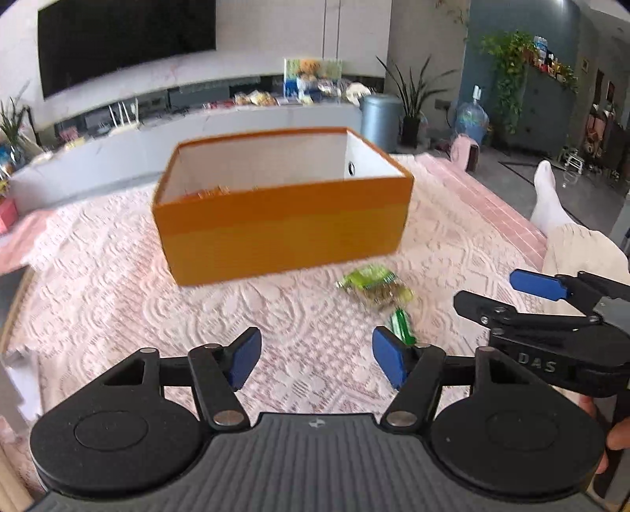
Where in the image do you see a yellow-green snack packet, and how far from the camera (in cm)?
(374,286), 30.7 cm

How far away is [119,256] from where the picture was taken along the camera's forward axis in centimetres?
37.2

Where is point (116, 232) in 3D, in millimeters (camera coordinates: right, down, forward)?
(-341, -54, 416)

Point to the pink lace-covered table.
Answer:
[118, 307]

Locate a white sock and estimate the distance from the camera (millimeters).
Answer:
[549,201], 490 millimeters

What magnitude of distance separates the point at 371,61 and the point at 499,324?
2.169m

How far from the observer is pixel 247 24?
131.7 cm

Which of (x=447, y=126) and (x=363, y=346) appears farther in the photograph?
(x=447, y=126)

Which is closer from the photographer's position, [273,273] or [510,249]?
[273,273]

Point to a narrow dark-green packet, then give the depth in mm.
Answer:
(403, 326), 282 mm

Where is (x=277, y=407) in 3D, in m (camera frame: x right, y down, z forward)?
(-0.035, 0.127, 0.236)

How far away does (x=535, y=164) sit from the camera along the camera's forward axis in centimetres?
224.6

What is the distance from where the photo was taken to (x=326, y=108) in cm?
162.3

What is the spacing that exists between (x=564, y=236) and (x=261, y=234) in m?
0.488

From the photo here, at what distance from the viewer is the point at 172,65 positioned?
1338 millimetres

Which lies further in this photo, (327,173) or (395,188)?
(327,173)

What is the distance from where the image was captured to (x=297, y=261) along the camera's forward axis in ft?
1.172

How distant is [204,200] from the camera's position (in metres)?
0.268

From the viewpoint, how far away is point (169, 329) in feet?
0.948

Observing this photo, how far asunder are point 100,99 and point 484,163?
9.153ft

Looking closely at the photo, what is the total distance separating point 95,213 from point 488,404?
0.647 meters

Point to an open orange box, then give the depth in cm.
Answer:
(282, 232), 32.2 cm
